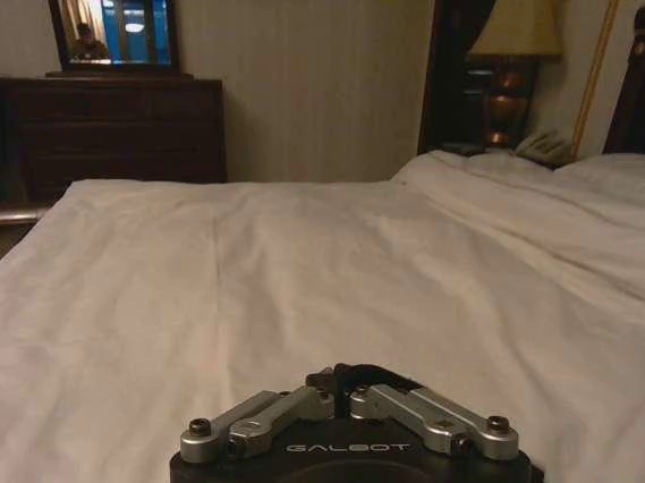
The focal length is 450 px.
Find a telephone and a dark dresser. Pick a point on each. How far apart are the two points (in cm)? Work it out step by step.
Telephone: at (546, 147), depth ~ 193.5 cm
Dark dresser: at (147, 129), depth ~ 250.7 cm
Gap across the image ~ 196.4 cm
Depth gap = 250.7 - 193.5 = 57.2 cm
Total distance = sqrt(gap across the image**2 + depth gap**2) = sqrt(196.4**2 + 57.2**2) = 204.6 cm
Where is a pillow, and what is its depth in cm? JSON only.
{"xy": [631, 178], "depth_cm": 139.3}
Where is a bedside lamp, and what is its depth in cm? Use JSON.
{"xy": [518, 36], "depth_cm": 193.8}
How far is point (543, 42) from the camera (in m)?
1.94
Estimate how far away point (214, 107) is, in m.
2.55
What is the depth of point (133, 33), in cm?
266.0
